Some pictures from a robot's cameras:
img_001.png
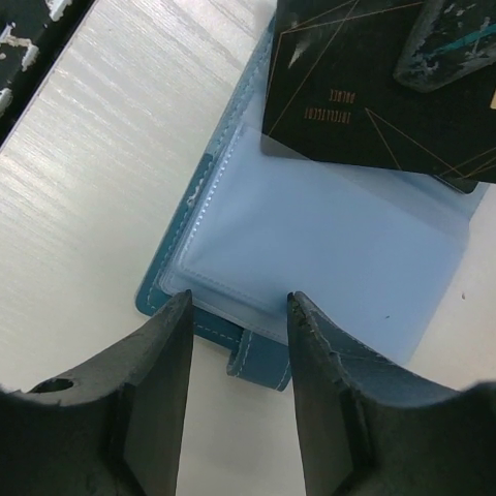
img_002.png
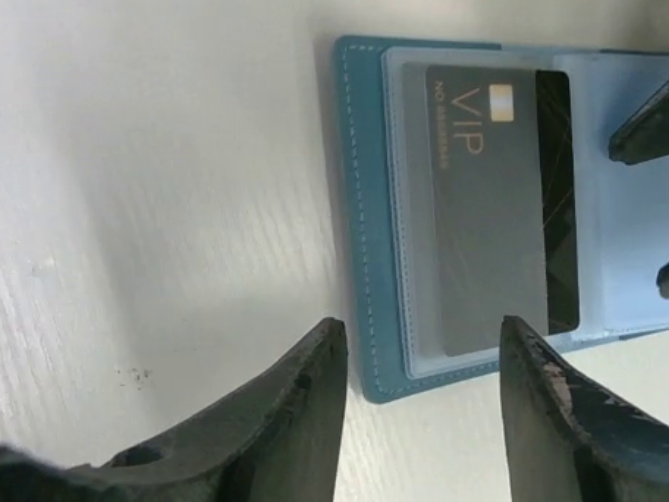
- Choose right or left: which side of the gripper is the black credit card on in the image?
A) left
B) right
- B
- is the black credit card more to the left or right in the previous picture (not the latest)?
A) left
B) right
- B
